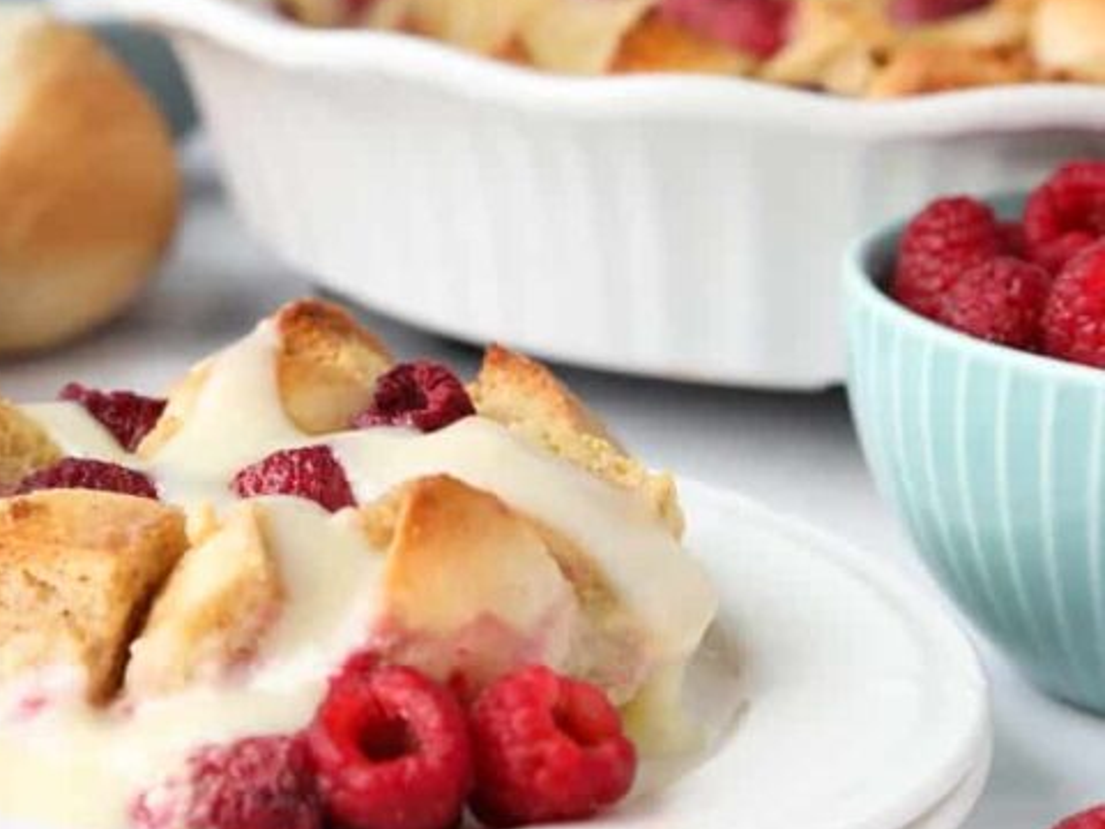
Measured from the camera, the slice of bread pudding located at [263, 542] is 579 millimetres away.
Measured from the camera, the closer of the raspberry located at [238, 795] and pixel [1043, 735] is the raspberry located at [238, 795].
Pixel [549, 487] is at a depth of 602 millimetres.
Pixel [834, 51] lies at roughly 794 millimetres from the camera.
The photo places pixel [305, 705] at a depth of 571 millimetres.
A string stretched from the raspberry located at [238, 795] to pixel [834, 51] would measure 281 millimetres.
